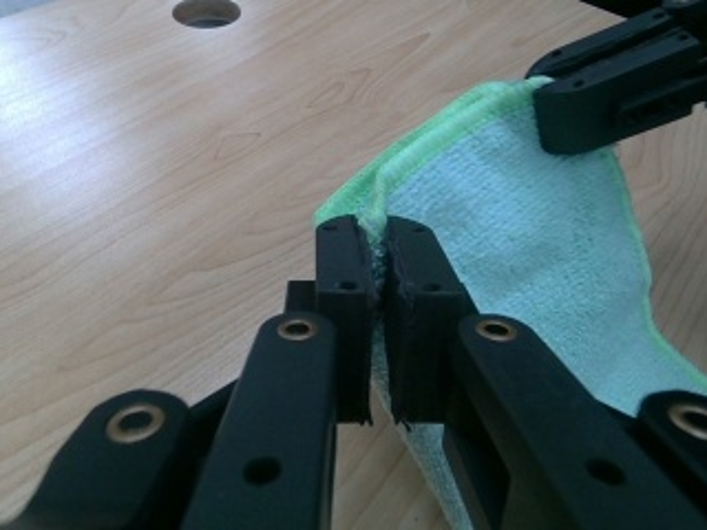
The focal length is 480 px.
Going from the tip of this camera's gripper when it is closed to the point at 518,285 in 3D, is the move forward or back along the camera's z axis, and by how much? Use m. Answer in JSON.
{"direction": "forward", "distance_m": 0.029}

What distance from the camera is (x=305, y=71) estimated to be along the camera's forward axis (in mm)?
311

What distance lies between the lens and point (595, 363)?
0.165 meters

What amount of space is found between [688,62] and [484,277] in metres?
0.076

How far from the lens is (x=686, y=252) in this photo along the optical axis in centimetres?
24.1

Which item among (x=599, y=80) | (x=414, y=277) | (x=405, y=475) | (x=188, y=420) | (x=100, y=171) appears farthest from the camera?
(x=100, y=171)

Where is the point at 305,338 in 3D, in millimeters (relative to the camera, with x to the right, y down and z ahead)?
(-7, 11, 73)

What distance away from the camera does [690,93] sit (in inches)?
5.09

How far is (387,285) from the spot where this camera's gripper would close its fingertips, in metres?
0.014

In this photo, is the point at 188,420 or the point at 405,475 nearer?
the point at 188,420

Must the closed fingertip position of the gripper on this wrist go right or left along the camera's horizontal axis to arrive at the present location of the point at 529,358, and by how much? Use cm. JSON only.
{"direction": "right", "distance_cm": 1.8}

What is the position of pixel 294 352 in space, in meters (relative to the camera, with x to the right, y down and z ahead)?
(-0.008, 0.013, 0.069)

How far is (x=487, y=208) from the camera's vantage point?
0.131m

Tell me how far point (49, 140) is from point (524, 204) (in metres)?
0.244

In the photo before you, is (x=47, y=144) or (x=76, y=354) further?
(x=47, y=144)

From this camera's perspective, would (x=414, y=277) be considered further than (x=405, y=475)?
No

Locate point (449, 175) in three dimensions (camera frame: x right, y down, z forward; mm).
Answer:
(25, -23, 126)

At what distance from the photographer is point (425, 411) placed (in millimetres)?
85

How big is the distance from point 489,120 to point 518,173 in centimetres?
1.7

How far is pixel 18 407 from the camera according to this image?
0.164 meters

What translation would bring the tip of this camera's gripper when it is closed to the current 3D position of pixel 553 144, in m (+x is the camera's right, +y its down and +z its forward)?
(0.052, -0.037, 0.030)

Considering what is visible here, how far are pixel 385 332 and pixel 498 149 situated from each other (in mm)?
68

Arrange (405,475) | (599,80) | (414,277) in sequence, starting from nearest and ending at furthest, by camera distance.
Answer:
(414,277), (599,80), (405,475)

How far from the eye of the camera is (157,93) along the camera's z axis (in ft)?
0.926

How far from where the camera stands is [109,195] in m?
0.229

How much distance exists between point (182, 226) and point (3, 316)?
8.0cm

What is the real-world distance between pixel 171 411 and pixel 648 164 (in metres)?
0.306
